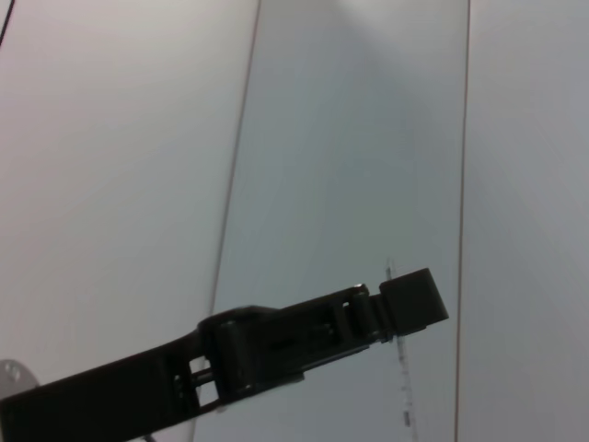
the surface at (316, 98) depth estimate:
79 centimetres.
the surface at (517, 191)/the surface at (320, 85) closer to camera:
The surface at (517, 191).
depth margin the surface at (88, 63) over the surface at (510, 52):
18 centimetres.
